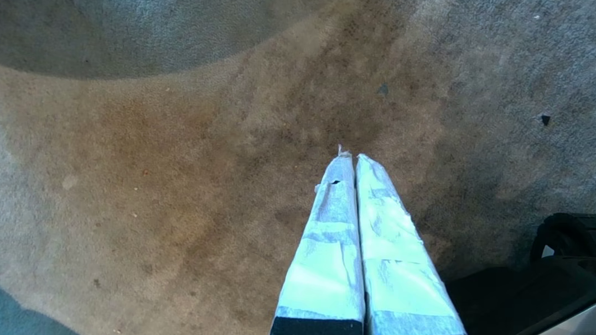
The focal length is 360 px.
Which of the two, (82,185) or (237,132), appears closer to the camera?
(237,132)

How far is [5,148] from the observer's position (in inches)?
22.80

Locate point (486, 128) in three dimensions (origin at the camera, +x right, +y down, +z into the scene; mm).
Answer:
(267, -56, 501)

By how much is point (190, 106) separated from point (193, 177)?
105mm

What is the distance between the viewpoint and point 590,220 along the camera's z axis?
0.44 metres

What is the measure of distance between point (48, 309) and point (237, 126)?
1.564 ft

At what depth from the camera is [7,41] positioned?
0.54 m

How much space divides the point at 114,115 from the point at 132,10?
0.489 ft

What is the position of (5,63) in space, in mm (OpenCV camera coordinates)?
(-420, -149, 548)

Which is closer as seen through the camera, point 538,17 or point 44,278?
point 538,17

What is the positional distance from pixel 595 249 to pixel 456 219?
0.17 meters

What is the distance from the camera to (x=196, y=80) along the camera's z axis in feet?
1.72

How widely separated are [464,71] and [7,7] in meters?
0.63

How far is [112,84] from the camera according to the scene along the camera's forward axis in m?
0.54

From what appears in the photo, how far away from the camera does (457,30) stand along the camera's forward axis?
476 mm

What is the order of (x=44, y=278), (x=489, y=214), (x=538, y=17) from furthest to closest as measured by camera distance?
1. (x=44, y=278)
2. (x=489, y=214)
3. (x=538, y=17)

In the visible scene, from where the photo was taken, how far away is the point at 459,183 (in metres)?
0.52

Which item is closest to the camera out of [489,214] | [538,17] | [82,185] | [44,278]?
[538,17]

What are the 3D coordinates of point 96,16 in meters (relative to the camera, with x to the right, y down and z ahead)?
(-0.276, -0.207, 0.519)

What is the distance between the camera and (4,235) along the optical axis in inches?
24.26

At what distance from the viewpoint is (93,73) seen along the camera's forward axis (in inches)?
21.18

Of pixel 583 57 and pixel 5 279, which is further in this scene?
pixel 5 279

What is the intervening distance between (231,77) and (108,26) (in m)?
0.18
